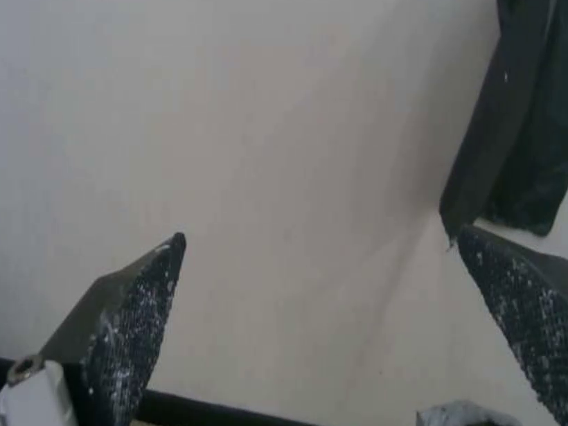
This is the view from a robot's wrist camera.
How far from the camera would you say the point at (410, 76) is? In cm, please. Answer in JSON.
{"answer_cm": 42}
Depth reading at the point at (129, 125)? In cm, please. Answer in JSON.
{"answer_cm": 45}
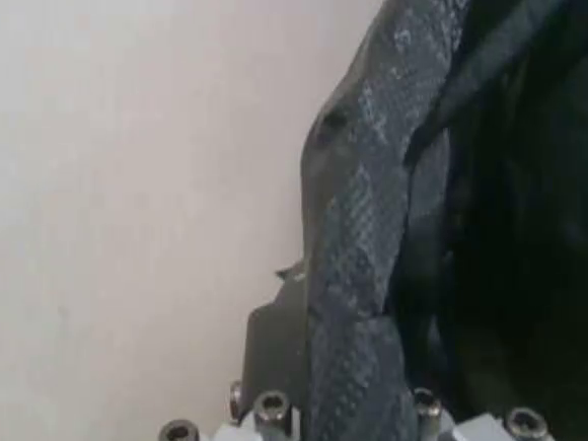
How far from the camera would you say the point at (28, 108) is? In cm, please. Answer in JSON.
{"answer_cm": 30}
Depth reading at the point at (275, 165)? In cm, please. Answer in JSON.
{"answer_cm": 33}
